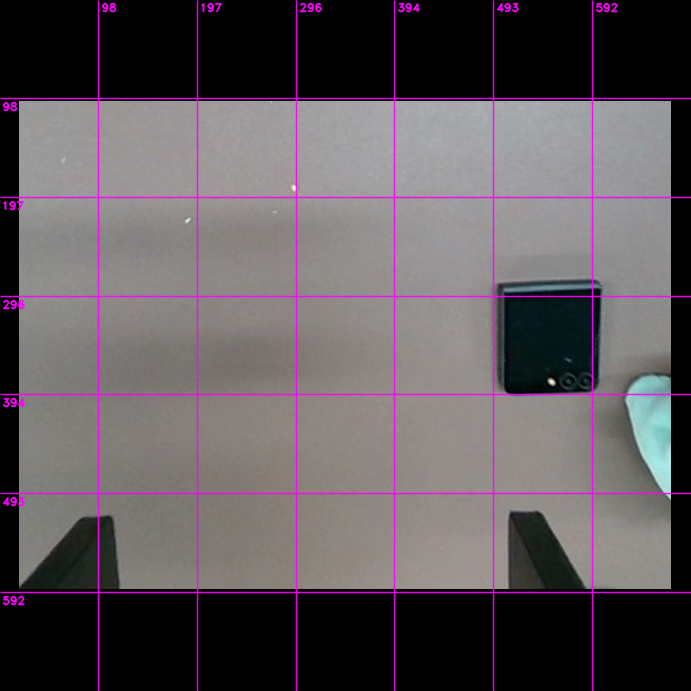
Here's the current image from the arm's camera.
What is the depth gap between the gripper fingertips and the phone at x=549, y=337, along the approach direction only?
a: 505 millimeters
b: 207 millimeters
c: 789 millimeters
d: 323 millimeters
d: 323 millimeters
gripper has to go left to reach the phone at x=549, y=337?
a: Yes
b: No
b: No
